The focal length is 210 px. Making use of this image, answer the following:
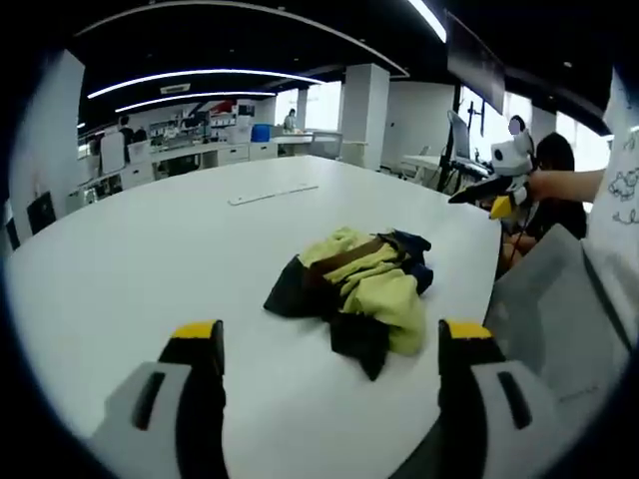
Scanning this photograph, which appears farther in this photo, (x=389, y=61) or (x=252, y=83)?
(x=252, y=83)

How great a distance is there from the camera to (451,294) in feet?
0.89

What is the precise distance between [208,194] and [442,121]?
540.2 centimetres

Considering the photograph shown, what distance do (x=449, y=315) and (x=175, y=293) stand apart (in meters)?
0.38

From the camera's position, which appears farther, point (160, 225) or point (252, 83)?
point (252, 83)

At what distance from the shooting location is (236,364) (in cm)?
16.4

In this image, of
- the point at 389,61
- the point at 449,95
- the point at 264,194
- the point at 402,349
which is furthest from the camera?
the point at 449,95

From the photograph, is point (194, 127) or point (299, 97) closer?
point (194, 127)

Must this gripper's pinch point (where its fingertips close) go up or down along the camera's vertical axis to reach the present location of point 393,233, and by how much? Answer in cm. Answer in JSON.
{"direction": "up", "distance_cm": 5.3}

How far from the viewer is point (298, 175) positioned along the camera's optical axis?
82.9 cm

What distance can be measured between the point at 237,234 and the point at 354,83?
495.5 centimetres

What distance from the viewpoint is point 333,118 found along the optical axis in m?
5.49

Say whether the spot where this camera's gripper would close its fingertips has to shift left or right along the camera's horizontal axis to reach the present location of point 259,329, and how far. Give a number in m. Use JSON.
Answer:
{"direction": "left", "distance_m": 0.074}

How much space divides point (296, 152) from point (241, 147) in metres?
1.10

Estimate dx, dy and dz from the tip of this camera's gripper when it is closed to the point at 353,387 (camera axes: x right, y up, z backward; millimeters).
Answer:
(26, -92, -33)

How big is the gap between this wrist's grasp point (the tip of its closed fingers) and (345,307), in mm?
103

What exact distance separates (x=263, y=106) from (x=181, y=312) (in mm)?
8232

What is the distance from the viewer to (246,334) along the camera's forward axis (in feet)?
0.65

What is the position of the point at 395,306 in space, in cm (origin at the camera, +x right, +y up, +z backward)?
(6.5, -7.0, -18.8)

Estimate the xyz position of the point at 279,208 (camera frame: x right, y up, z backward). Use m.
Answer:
(-0.123, 0.066, -0.514)

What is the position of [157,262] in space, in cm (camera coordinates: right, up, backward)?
(-29.9, -5.0, -27.6)

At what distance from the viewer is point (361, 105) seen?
3.97 m

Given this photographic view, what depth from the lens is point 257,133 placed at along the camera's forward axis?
7.994ft

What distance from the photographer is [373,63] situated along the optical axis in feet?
11.44

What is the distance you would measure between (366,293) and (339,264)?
4.8cm

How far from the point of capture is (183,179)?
0.76 metres

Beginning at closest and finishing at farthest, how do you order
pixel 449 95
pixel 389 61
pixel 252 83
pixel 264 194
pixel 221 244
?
pixel 221 244
pixel 264 194
pixel 389 61
pixel 449 95
pixel 252 83
